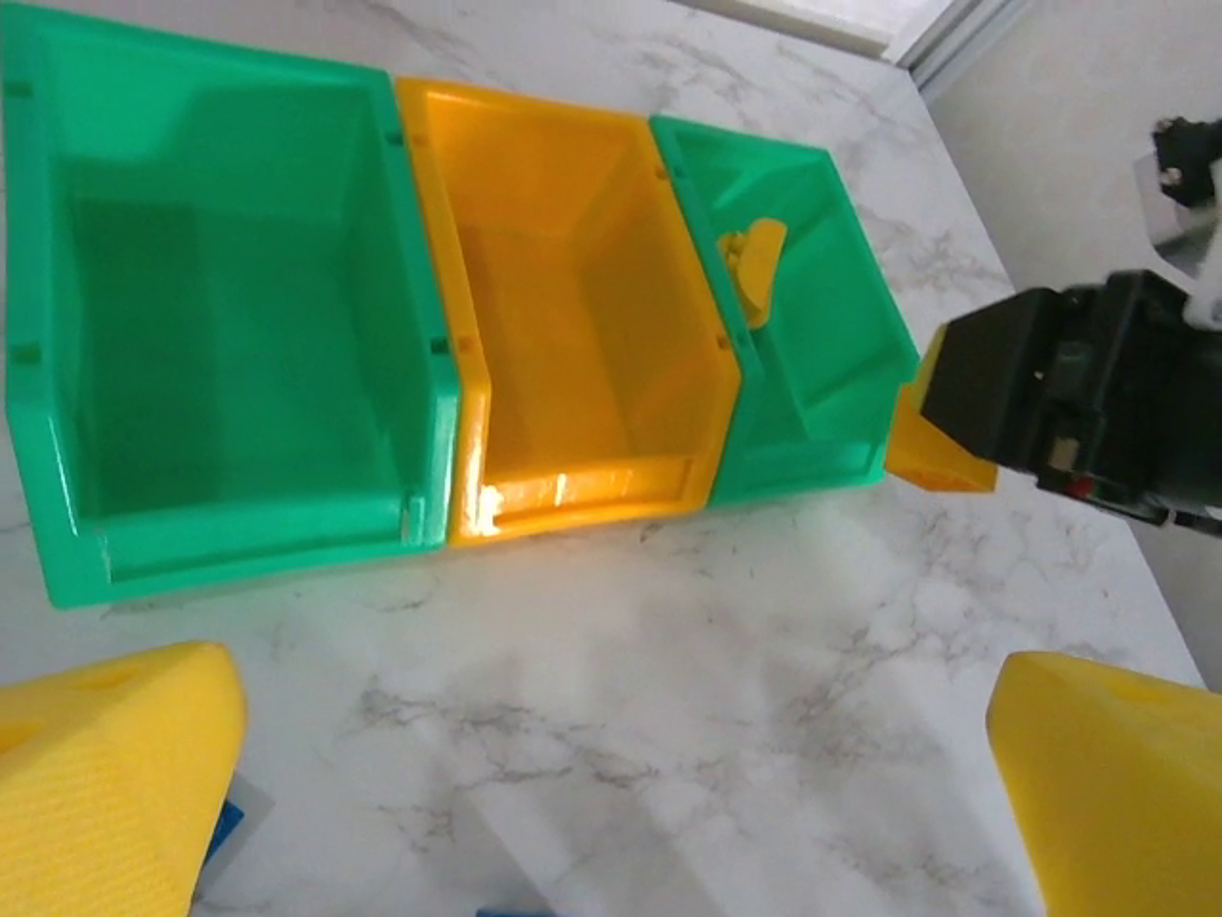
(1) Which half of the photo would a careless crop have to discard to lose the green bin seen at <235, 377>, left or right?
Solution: left
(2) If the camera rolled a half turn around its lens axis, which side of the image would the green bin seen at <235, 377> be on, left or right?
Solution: right
